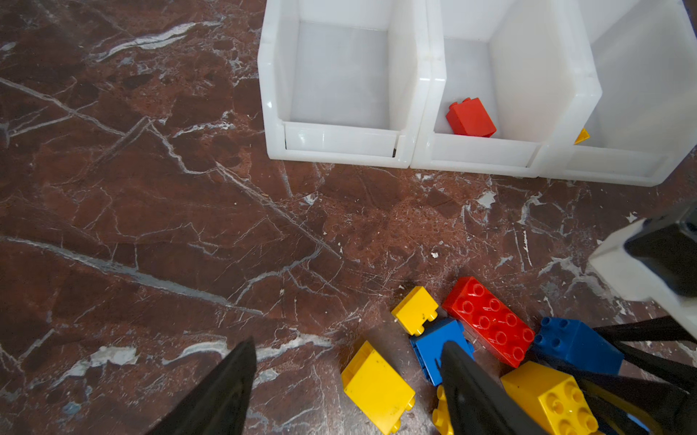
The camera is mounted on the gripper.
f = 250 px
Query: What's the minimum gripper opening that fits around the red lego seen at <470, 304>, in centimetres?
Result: roughly 3.4cm
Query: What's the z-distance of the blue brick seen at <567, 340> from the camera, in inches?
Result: Maybe 7.4in.
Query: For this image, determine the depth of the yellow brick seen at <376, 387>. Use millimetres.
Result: About 166mm from the camera.
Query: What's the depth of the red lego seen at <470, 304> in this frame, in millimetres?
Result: Depth: 193mm.
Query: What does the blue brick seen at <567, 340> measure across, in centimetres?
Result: Something like 3.1cm.
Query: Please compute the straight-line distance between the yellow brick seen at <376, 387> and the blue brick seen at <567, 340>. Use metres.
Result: Best guess: 0.153m.
